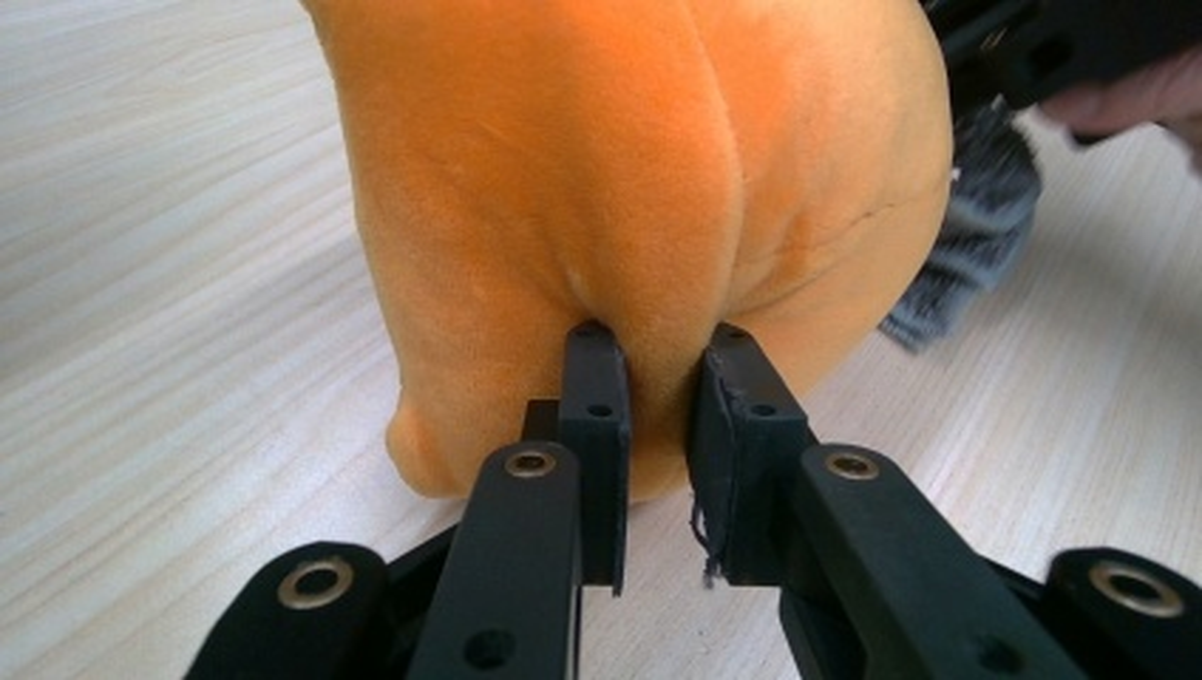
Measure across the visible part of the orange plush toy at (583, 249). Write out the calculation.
Actual size ~ 10.3 cm
Opposite edges: (367, 249), (925, 249)
Size in the image = 925 - 367 = 558 px
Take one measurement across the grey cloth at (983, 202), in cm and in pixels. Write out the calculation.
Actual size ~ 6.6 cm
Opposite edges: (932, 342), (1011, 127)
Size in the image = sqrt((1011 - 932)**2 + (342 - 127)**2) = 229 px
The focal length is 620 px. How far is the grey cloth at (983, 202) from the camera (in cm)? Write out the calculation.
Distance = focal length * actual size / size in the image = 620 * 6.6 / 229 = 17.9 cm
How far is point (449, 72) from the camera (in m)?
0.079
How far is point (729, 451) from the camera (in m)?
0.077
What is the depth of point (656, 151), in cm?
8.0
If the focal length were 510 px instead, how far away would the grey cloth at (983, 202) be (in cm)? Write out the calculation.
Distance = focal length * actual size / size in the image = 510 * 6.6 / 229 = 14.7 cm
